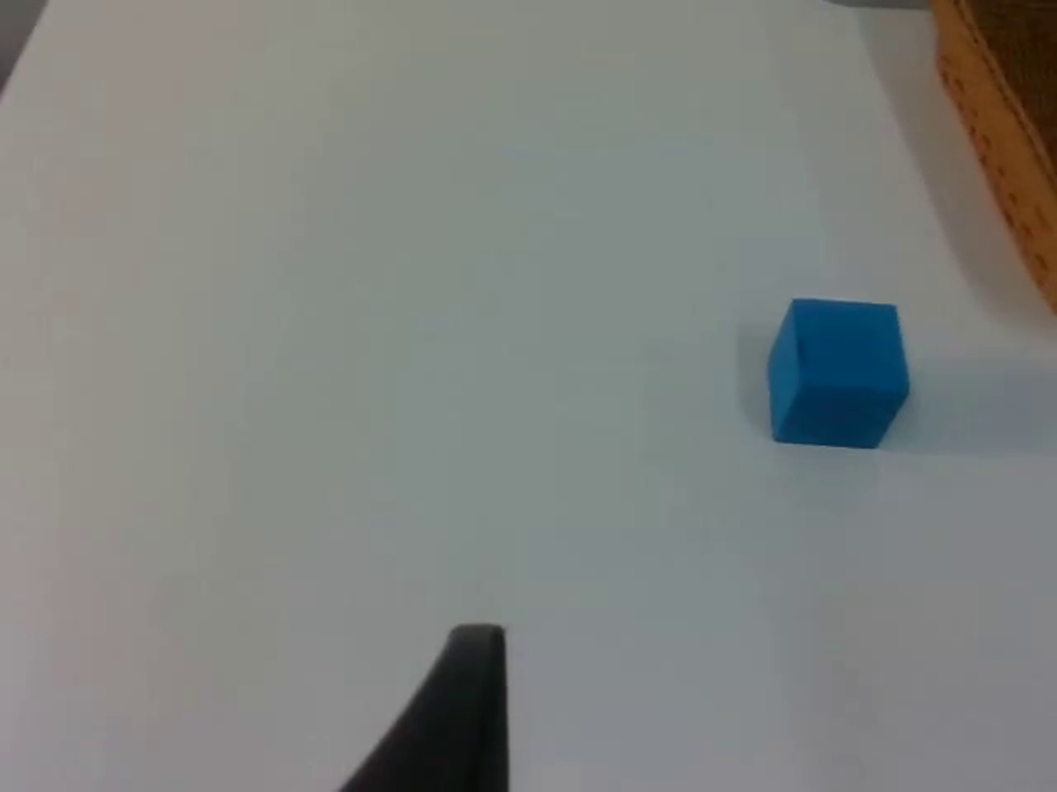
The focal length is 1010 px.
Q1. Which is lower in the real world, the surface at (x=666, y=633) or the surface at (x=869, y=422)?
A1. the surface at (x=666, y=633)

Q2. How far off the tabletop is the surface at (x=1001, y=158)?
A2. 34 millimeters

